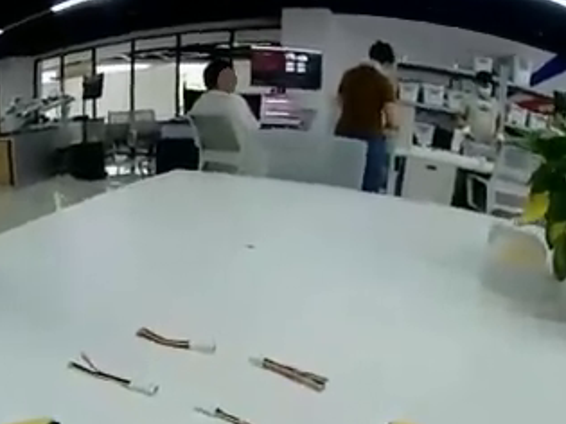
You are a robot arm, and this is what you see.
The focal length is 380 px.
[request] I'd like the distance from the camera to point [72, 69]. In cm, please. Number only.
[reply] 557.5
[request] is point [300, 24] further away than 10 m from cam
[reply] nope
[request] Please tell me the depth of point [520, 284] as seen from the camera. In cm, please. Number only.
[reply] 59.5
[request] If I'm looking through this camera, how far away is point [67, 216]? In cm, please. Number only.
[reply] 76.7
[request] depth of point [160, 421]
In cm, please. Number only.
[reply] 26.3
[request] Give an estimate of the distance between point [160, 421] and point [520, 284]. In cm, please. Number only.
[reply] 63.5
